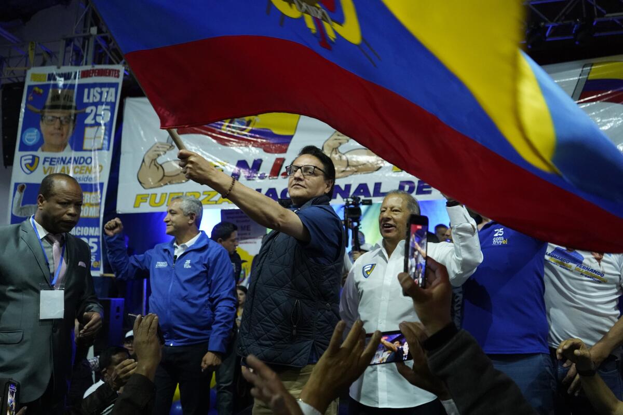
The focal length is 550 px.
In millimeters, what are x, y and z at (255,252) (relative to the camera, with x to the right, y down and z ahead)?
(-844, 679, 8328)

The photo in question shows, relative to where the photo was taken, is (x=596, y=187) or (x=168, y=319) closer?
(x=596, y=187)

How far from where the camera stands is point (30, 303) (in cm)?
305

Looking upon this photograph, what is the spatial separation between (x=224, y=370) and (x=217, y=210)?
4.16 metres

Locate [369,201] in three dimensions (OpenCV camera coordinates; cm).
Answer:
(60, -6, 568)

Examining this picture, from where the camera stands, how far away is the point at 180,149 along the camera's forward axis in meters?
2.22

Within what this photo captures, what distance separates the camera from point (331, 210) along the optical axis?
2842mm

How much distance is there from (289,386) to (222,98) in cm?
137

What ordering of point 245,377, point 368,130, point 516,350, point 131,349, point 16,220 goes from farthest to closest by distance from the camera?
point 16,220 > point 131,349 > point 516,350 > point 368,130 > point 245,377

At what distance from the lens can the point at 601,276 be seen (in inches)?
136

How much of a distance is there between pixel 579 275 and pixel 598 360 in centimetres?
72

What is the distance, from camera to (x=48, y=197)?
3242mm

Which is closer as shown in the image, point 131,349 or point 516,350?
point 516,350

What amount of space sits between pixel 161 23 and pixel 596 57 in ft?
20.0

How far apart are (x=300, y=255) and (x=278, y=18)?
3.74 ft

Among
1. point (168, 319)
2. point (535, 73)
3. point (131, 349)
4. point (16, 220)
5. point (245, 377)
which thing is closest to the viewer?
point (245, 377)

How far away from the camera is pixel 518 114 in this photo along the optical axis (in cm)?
148

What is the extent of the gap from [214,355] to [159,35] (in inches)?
101

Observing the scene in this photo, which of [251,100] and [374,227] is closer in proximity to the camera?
[251,100]

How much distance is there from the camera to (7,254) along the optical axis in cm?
306

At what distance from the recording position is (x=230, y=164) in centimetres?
719

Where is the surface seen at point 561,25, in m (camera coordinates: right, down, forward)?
(3.22, -2.34, 7.08)

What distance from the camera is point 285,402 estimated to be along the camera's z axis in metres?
1.02
